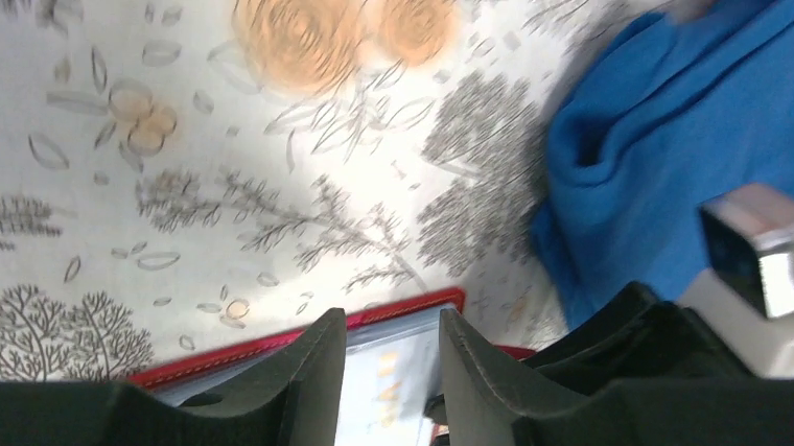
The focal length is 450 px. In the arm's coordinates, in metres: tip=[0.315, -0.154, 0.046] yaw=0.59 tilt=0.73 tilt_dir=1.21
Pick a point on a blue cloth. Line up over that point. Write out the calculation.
Blue cloth: at (695, 115)
Spot straight below the gripper: (342, 270)
Error right in the picture: about 0.179 m
Error up in the picture: about 0.046 m
Picture right, in the arm's axes = (cos(yaw), sin(yaw)) = (cos(0.59), sin(0.59)) = (0.831, 0.556)
Picture up, in the arm's axes = (-sin(yaw), cos(yaw)) = (-0.556, 0.831)
Move = error right * picture right + error up * picture up = 0.179 * (0.831, 0.556) + 0.046 * (-0.556, 0.831) = (0.123, 0.138) m
Target = tip + move = (0.315, -0.154) + (0.123, 0.138) = (0.438, -0.016) m
Length of the move = sqrt(0.123^2 + 0.138^2) = 0.185 m
Already lined up (within 0.02 m)? 0.185 >= 0.02, so no
